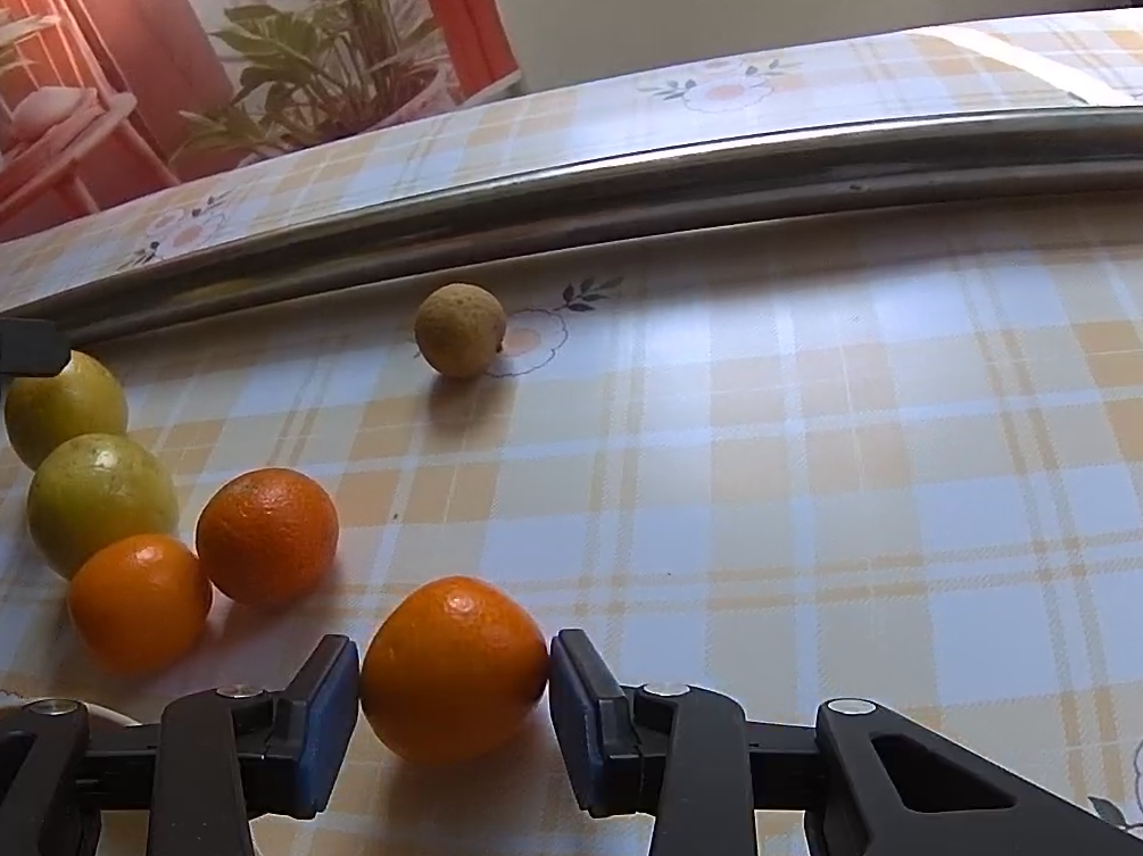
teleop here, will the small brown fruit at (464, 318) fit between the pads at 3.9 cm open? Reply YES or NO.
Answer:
YES.
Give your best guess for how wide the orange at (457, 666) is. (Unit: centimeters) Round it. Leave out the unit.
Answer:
3
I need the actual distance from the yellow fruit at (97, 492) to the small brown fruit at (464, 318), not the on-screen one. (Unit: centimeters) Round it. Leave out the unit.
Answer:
12
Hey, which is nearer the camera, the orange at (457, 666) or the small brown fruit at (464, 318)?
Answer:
orange
